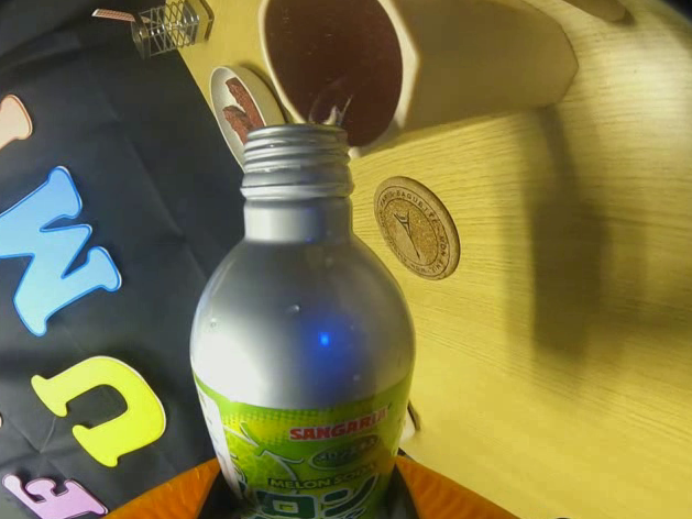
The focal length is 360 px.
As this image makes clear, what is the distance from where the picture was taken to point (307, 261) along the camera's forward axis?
83 mm

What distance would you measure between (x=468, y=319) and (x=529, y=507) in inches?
14.66

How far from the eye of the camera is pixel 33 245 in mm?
619

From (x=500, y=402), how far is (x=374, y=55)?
373 mm

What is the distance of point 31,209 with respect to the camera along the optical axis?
24.21 inches

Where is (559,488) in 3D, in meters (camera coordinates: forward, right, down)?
(0.289, 0.271, 0.291)

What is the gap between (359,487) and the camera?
0.088 meters

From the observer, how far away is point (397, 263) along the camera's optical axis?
14.98 inches

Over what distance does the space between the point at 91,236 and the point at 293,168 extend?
31.79 inches

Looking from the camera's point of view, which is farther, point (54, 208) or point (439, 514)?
point (54, 208)

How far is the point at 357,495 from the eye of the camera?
0.088 metres

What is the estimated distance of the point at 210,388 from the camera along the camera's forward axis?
0.079m

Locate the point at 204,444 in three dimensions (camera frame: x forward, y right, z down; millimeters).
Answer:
(715, -342, 507)

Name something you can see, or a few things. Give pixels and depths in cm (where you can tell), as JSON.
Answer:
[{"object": "round gold coaster", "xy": [416, 227], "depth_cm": 31.4}, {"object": "cream cup", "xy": [431, 47]}, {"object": "bottle", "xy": [300, 349], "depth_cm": 7.4}, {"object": "pale wooden table", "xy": [585, 349], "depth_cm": 21.2}]

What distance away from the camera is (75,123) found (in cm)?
64.1

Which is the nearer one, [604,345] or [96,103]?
[604,345]

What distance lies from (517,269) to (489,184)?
0.240 ft

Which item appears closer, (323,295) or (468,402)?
(323,295)
